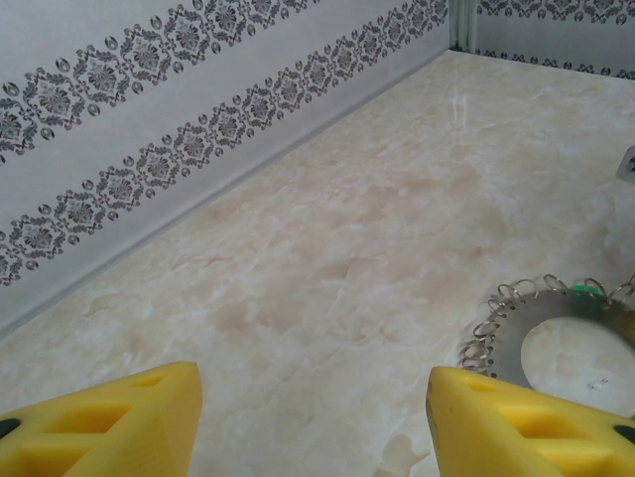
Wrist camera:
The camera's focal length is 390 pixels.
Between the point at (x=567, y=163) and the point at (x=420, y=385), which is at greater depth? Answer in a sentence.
Depth comparison of the point at (x=567, y=163) and the point at (x=420, y=385): the farther is the point at (x=567, y=163).
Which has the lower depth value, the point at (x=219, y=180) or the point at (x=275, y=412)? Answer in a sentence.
Weighing the point at (x=219, y=180) against the point at (x=275, y=412) for camera distance, the nearer is the point at (x=275, y=412).
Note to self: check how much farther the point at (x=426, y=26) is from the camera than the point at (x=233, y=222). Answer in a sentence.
With the point at (x=233, y=222) set to zero depth, the point at (x=426, y=26) sits at 19.4 centimeters.
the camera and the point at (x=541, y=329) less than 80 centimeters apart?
yes
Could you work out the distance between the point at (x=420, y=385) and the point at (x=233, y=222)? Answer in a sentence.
The segment joining the point at (x=420, y=385) and the point at (x=233, y=222) has a length of 32.6 centimeters.
